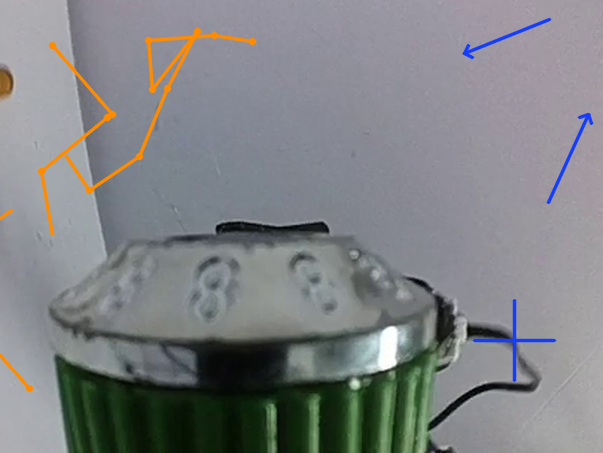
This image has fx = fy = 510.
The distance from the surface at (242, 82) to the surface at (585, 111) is 50.1 cm.
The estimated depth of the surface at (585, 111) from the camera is 64.2 cm.
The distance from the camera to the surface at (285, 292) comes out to 5.6 cm.
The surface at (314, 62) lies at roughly 69.4 cm from the camera.
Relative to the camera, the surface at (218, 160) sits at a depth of 72.2 cm.
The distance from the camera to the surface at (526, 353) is 67.8 cm.
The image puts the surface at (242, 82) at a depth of 71.0 cm.
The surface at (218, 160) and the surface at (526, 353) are 53.1 cm apart.
